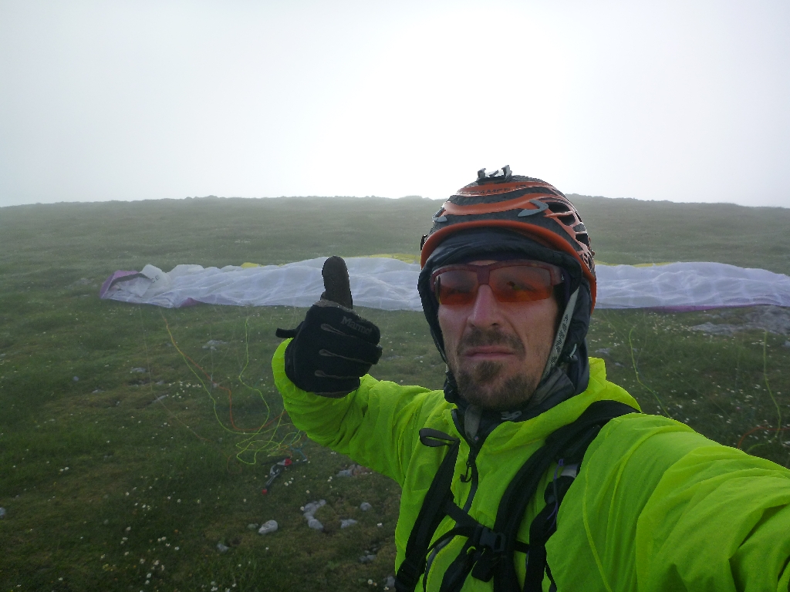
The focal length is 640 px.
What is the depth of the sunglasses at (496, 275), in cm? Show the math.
Opposite edges: (430, 285), (563, 279)
Real size ≈ 14.3 cm
Size in the image = √((563 − 430)² + (285 − 279)²) = 133 px
Distance from the camera = focal length × real size ÷ size in the image = 640 × 14.3 ÷ 133 = 68.8 cm
